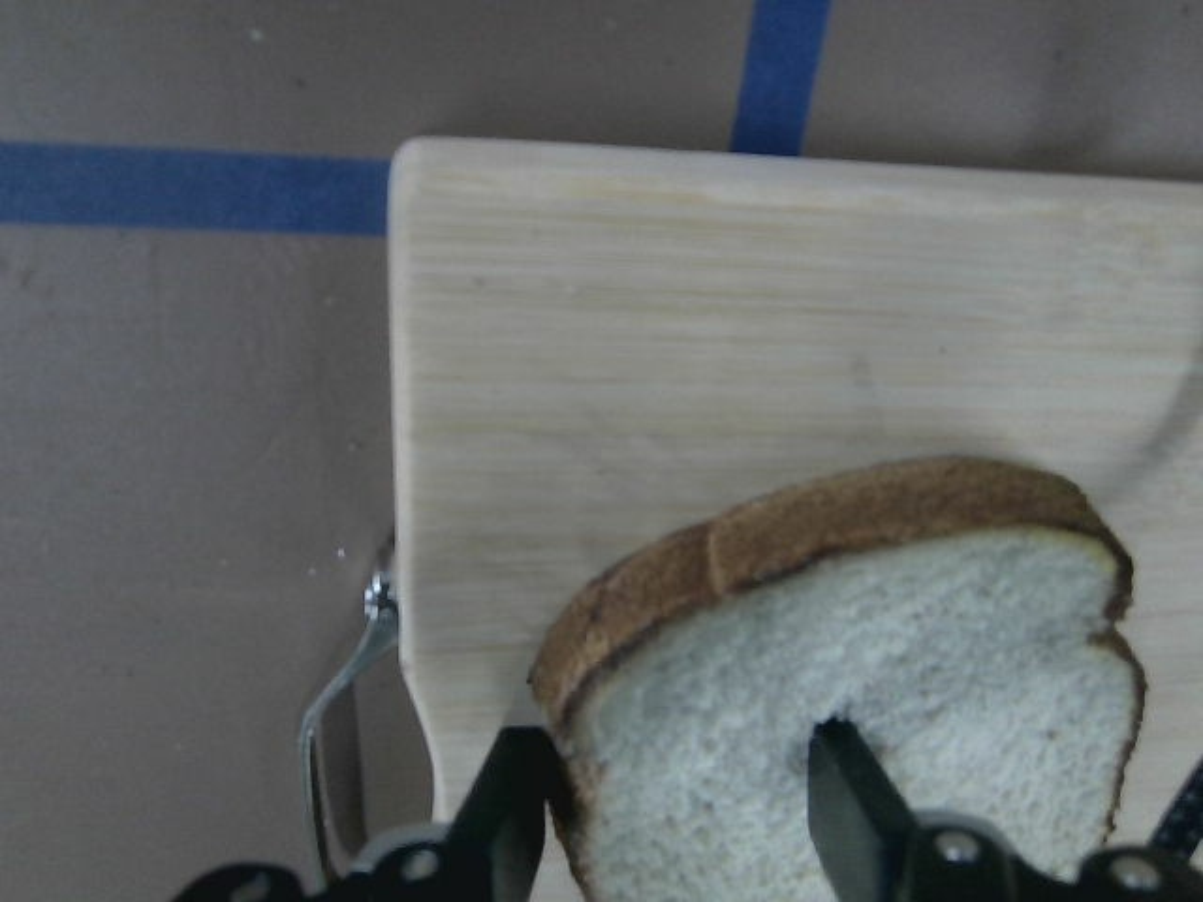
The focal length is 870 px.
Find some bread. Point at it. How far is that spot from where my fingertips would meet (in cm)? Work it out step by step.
Where the fingertips would meet: at (671, 771), depth ≈ 16.0 cm
Bread: at (937, 602), depth ≈ 12.8 cm
Forward = object depth - fingertip depth = 12.8 - 16.0 = -3.2 cm
Right of the fingertips ≈ 3.7 cm
Down from the fingertips ≈ -3.7 cm
Total distance = √(forward² + right² + down²) = √((-3.2)² + 3.7² + (-3.7)²) = 6.1 cm
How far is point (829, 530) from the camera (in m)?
0.122
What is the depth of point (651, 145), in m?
0.113
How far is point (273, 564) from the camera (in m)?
0.138
